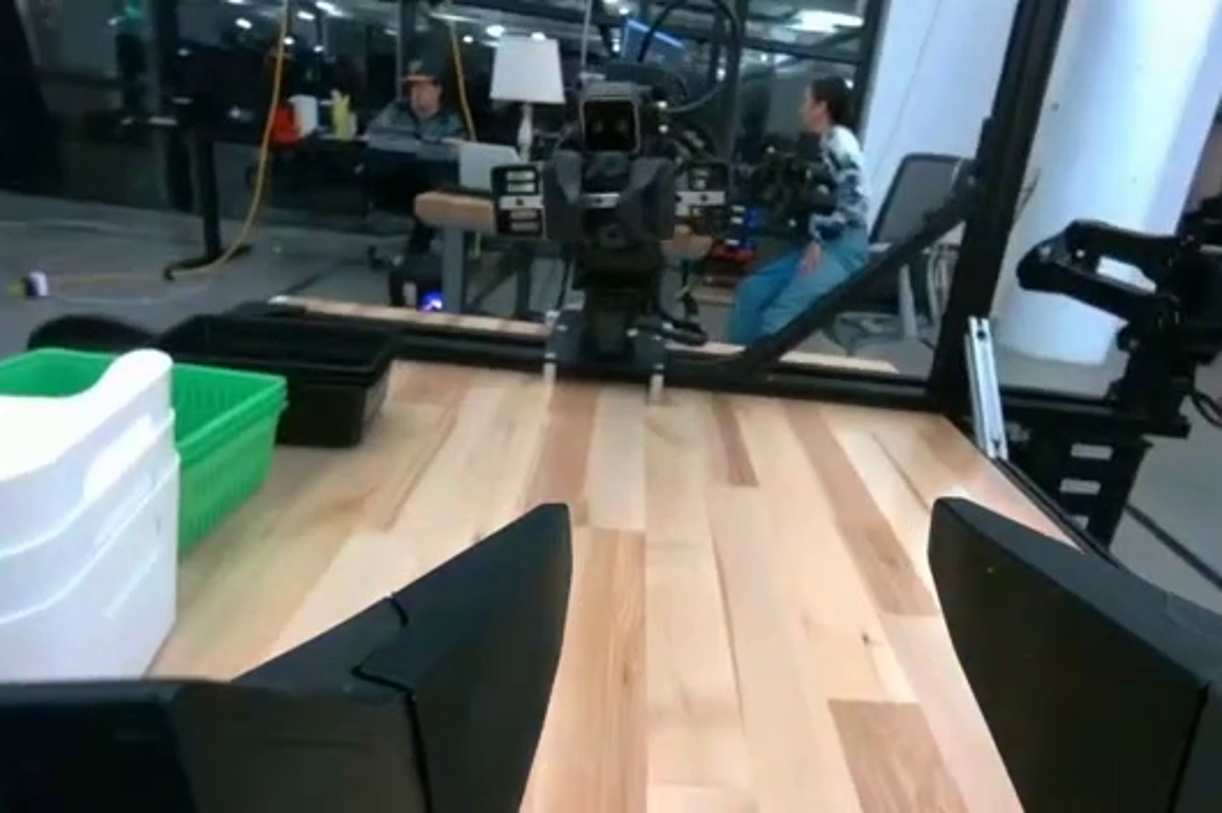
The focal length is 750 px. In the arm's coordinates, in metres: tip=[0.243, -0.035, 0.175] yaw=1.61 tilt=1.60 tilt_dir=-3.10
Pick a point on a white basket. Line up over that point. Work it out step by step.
White basket: at (86, 636)
Going straight down, the gripper lands: below the picture
Error right in the picture: about -0.215 m
Error up in the picture: about 0.137 m
Picture right, in the arm's axes = (cos(yaw), sin(yaw)) = (cos(1.61), sin(1.61)) = (-0.039, 0.999)
Picture up, in the arm's axes = (-sin(yaw), cos(yaw)) = (-0.999, -0.039)
Move = error right * picture right + error up * picture up = -0.215 * (-0.039, 0.999) + 0.137 * (-0.999, -0.039) = (-0.128, -0.220) m
Goal = tip + move = (0.243, -0.035) + (-0.128, -0.220) = (0.115, -0.255) m
Distance to move = sqrt((-0.128)^2 + (-0.220)^2) = 0.255 m
Lined up before moving (within 0.02 m)? 0.255 >= 0.02, so no
